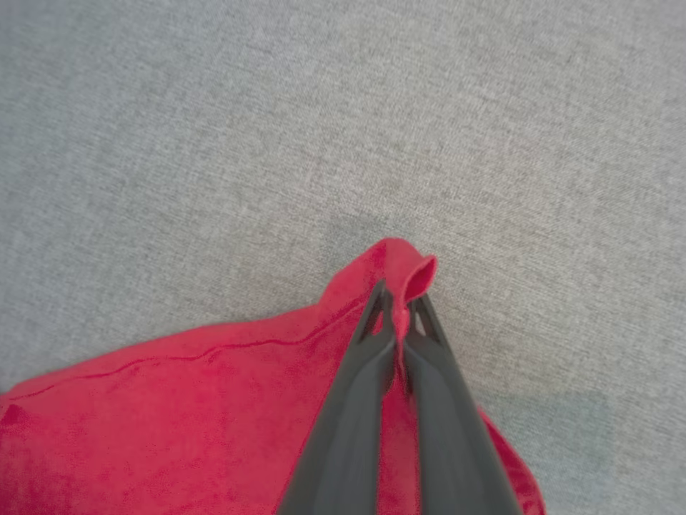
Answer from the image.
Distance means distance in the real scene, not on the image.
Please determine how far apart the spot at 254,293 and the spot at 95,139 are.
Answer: 8.5 cm
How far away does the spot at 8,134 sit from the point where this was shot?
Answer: 14.6 cm
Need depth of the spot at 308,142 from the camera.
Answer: 13.4 cm
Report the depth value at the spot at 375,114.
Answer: 13.3 cm
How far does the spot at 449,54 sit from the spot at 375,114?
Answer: 3.9 cm
